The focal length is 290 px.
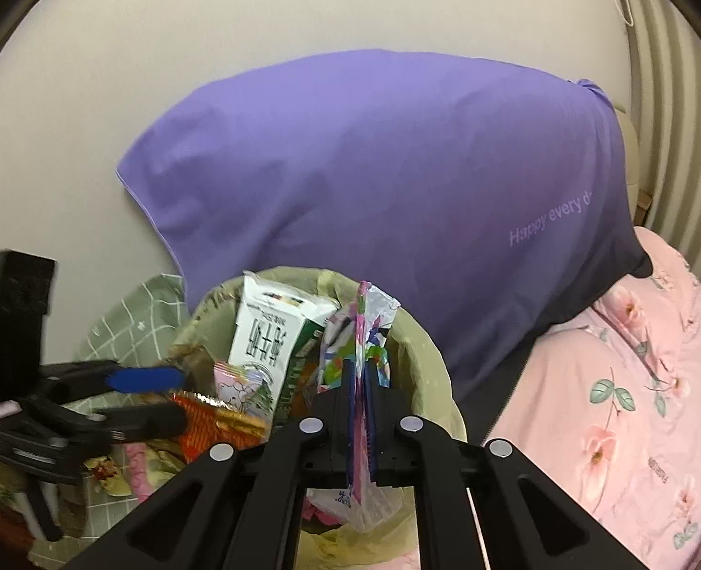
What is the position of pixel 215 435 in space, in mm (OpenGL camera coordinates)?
(-85, -94, -148)

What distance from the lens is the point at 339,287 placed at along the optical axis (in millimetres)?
205

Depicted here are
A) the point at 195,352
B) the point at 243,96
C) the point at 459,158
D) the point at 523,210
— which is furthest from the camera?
the point at 523,210

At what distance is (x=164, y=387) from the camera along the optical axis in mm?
167

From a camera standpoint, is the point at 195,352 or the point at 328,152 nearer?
the point at 195,352

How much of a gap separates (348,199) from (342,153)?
1.77 inches

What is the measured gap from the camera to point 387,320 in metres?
0.138

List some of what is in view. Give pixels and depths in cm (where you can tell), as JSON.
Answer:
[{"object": "pink floral bed", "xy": [632, 402]}, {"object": "purple pillow", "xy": [382, 189], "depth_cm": 27.2}]

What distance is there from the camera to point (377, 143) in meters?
0.258

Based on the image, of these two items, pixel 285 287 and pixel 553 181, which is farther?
pixel 553 181

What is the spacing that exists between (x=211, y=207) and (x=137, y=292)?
8.26 inches

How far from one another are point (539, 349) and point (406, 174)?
1.340 ft

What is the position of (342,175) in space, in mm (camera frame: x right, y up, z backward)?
(-8, 102, -254)

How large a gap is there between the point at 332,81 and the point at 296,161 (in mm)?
114

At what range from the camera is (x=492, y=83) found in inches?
12.20

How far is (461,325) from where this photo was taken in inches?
15.86

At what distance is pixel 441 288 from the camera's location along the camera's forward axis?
0.359 m

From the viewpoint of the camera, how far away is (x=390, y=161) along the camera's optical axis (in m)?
0.267
